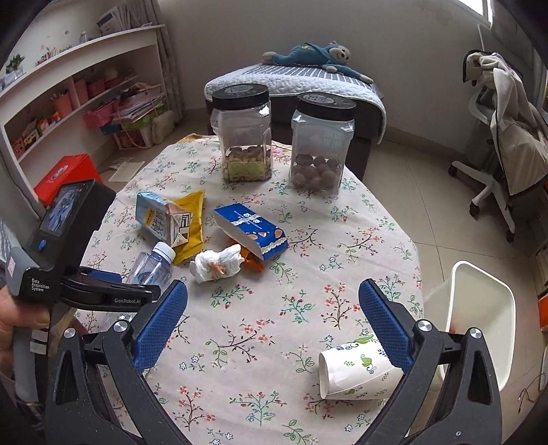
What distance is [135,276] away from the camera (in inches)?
8.19

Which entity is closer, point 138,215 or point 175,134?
point 138,215

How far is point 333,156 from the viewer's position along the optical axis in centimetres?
30.3

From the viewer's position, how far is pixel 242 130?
0.30 meters

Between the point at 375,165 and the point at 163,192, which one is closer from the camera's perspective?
the point at 163,192

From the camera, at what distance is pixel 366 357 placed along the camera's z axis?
151 mm

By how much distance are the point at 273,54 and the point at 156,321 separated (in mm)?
949

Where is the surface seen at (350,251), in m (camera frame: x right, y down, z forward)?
(0.107, 0.039, 0.286)

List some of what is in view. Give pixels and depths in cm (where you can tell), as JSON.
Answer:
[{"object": "bottle", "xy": [151, 267], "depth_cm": 22.3}, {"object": "white bin", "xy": [476, 315]}, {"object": "tipped paper cup", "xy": [356, 373], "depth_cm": 14.2}]

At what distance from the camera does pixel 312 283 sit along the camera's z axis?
0.843ft

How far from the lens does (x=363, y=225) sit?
317 mm

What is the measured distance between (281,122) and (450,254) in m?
0.74

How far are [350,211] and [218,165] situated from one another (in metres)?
0.27

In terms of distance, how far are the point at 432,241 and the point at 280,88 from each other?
0.71 meters

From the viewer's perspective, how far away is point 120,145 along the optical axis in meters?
1.07

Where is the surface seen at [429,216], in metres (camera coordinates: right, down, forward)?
(0.614, -0.028, 0.675)

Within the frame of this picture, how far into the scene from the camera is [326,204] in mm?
337

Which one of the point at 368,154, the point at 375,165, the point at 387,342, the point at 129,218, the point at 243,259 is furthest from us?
the point at 375,165
